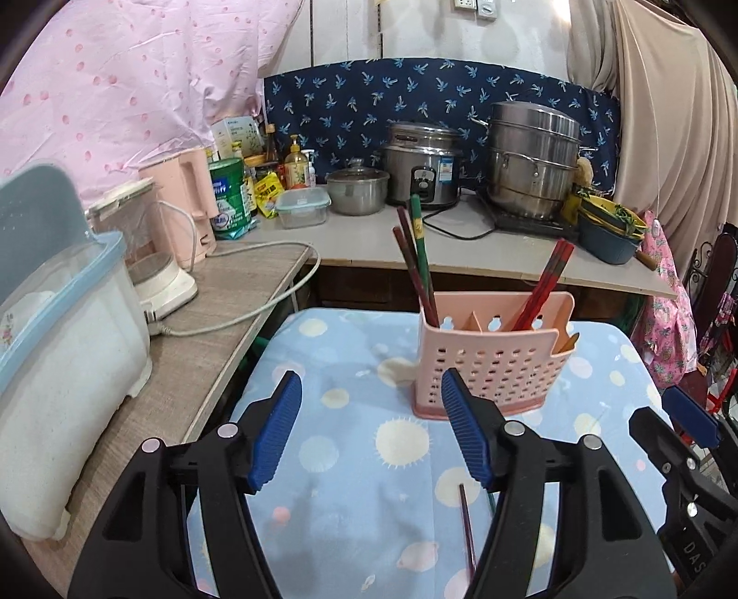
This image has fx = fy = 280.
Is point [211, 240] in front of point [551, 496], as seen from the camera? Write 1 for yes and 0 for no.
0
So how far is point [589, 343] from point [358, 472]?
~443 mm
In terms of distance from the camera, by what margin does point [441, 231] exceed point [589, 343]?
~283 mm
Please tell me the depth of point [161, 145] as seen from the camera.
~494 mm
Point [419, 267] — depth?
~259 mm
